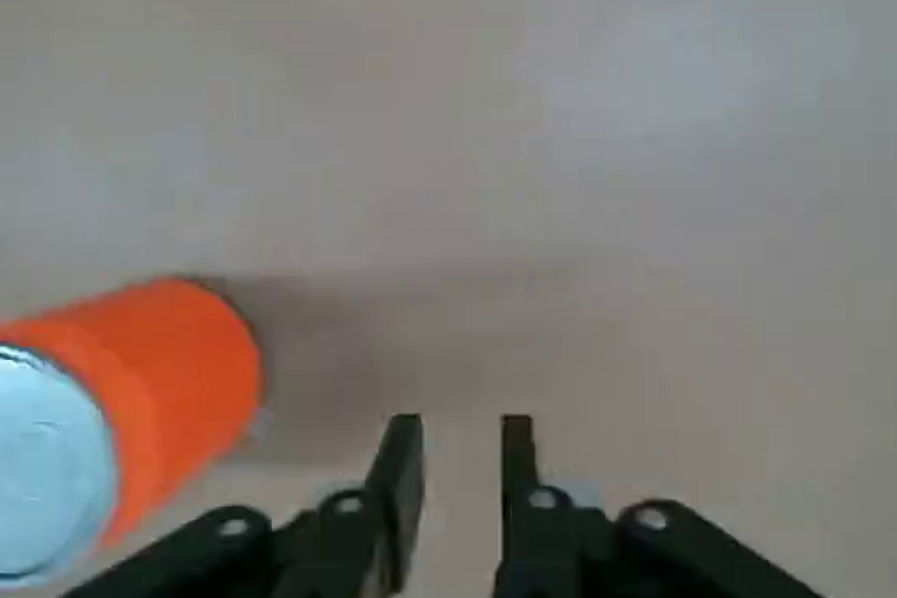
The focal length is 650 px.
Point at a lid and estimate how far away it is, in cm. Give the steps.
Location: (40, 462)
Endpoints: (40, 358), (40, 578)
Apparent size = 578 - 358 = 220 px
Physical size ≈ 14.3 cm
Depth = focal length × physical size / apparent size = 650 × 14.3 / 220 = 42.2 cm
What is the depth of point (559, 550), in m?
0.093
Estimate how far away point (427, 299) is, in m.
0.592
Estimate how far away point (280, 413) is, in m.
0.613
